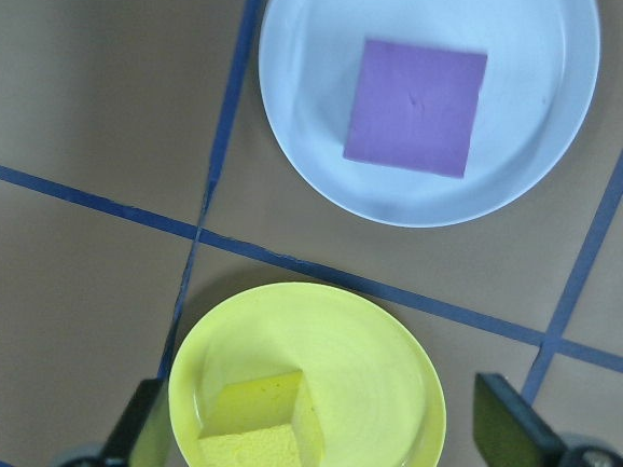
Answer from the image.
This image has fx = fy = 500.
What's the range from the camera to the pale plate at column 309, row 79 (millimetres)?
311 mm
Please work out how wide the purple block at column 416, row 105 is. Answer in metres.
0.068 m
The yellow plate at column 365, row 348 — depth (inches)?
13.4 in
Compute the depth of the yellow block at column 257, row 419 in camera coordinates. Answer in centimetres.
31.3 cm
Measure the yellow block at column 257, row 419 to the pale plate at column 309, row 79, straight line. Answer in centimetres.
21.5 cm
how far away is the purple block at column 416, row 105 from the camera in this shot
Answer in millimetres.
284 mm
